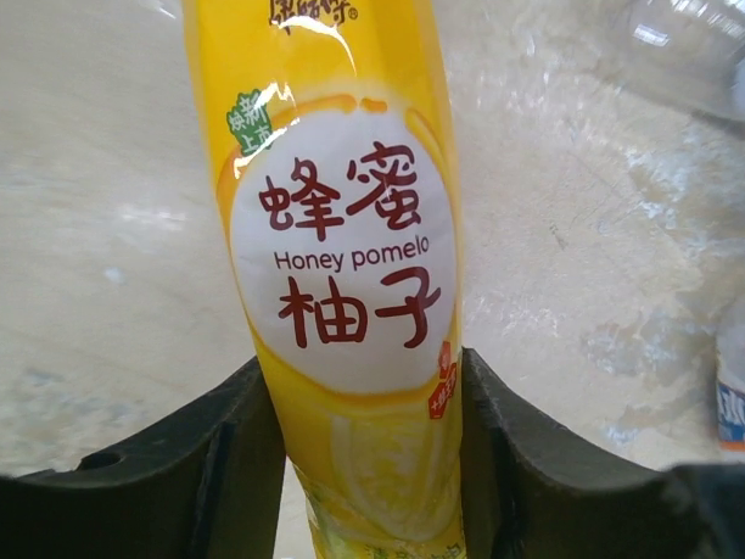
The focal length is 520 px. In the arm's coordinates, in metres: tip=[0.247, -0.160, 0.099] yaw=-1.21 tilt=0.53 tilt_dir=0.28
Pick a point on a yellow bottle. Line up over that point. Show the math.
Yellow bottle: pixel (315, 65)
Spot straight below the gripper: (373, 357)
Gap right in the image ≈ -0.009 m
Gap up in the image ≈ 0.074 m
Image right, in the arm's axes = (cos(yaw), sin(yaw)) = (cos(-1.21), sin(-1.21)) = (0.353, -0.936)
Image up, in the arm's axes = (-sin(yaw), cos(yaw)) = (0.936, 0.353)
Move = gap right * image right + gap up * image up = -0.009 * (0.353, -0.936) + 0.074 * (0.936, 0.353) = (0.066, 0.035) m
Goal = tip + move = (0.247, -0.160) + (0.066, 0.035) = (0.313, -0.125) m
Length of the move = sqrt(0.066^2 + 0.035^2) = 0.075 m
Lined up already (within 0.02 m)? 0.075 >= 0.02, so no
